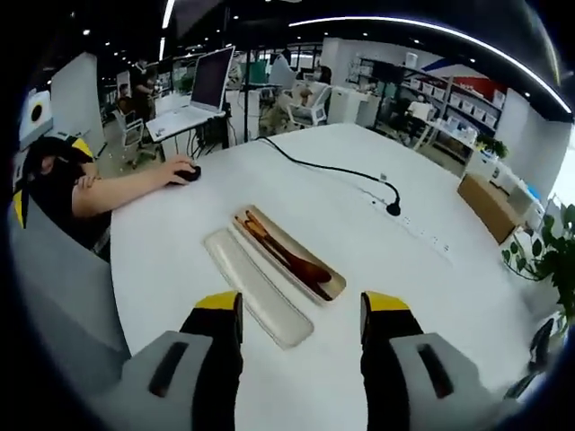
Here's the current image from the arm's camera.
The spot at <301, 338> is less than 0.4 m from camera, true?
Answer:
yes
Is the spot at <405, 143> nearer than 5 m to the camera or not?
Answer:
yes
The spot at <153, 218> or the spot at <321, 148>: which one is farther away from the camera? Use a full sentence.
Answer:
When the spot at <153, 218> and the spot at <321, 148> are compared by camera distance, the farther is the spot at <321, 148>.
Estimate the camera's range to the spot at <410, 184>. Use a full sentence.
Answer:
The distance between the lens and the spot at <410, 184> is 0.541 m.
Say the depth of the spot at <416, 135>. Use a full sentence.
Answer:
The distance from the camera to the spot at <416, 135> is 3.606 m.
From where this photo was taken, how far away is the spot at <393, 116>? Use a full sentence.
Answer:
The spot at <393, 116> has a depth from the camera of 3.912 m.
